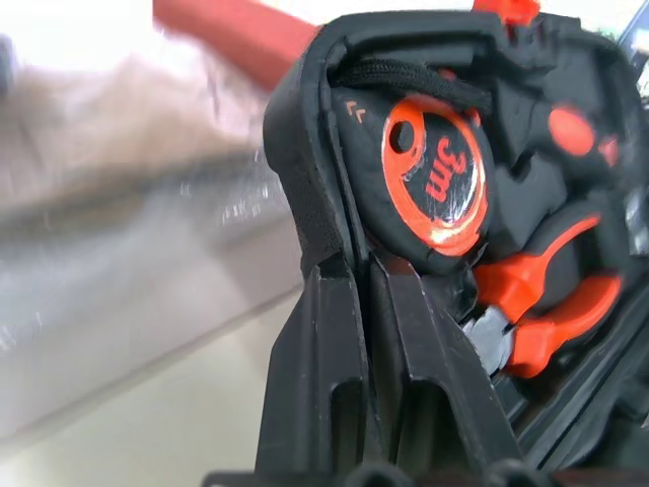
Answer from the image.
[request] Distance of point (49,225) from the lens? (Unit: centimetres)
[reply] 18.3cm
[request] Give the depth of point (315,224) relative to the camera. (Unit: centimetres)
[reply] 9.7cm
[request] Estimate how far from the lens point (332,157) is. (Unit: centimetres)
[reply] 9.1cm
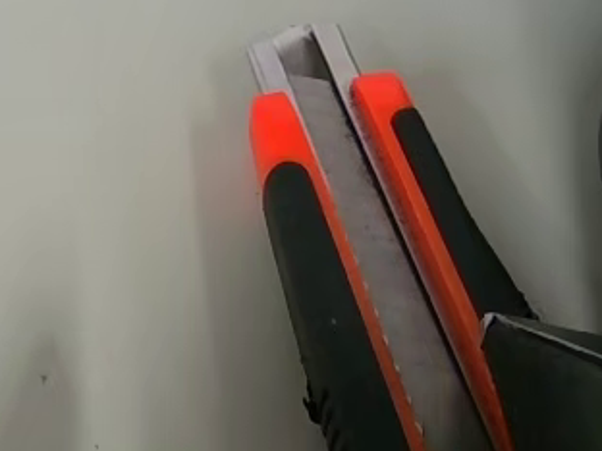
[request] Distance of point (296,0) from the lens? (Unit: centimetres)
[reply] 16.6cm
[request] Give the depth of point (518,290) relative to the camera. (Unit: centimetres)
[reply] 12.3cm
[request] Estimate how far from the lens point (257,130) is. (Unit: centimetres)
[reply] 14.3cm
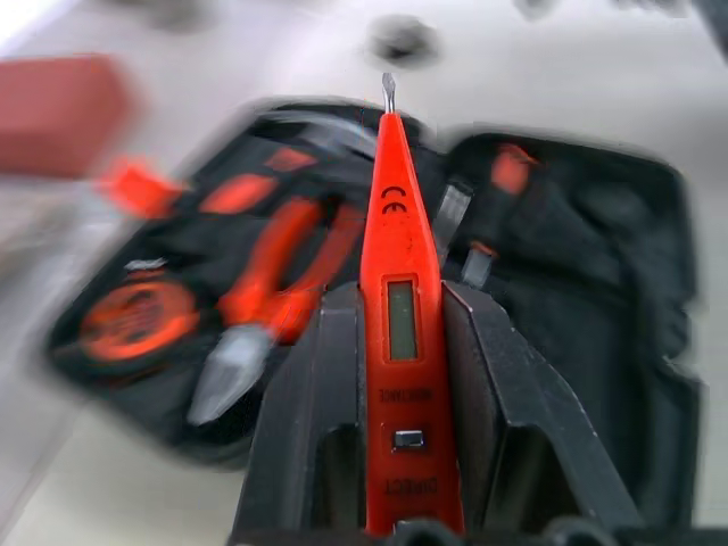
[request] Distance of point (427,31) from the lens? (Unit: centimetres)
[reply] 42.4cm
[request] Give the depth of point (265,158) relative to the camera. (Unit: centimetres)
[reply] 28.4cm
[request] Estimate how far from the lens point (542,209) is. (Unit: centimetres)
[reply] 24.2cm
